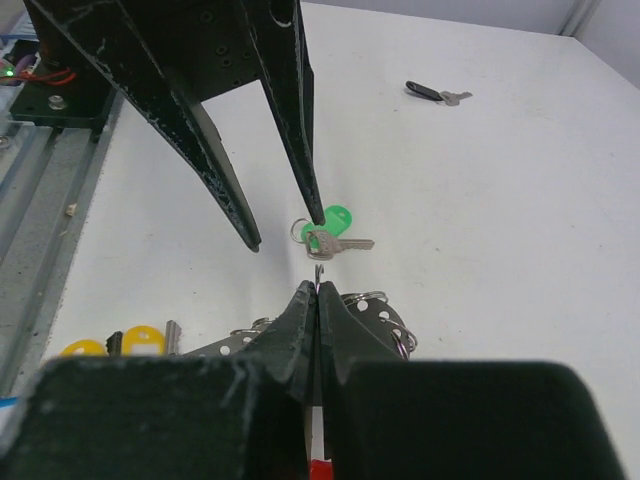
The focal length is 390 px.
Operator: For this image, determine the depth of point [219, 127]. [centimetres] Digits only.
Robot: 35.3
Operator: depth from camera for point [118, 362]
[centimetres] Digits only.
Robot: 3.4
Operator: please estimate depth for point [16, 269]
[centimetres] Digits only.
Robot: 23.5
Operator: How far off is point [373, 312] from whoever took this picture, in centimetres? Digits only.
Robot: 15.8
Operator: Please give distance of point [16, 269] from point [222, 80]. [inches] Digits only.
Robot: 7.2
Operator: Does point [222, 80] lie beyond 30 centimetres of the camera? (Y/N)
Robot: N
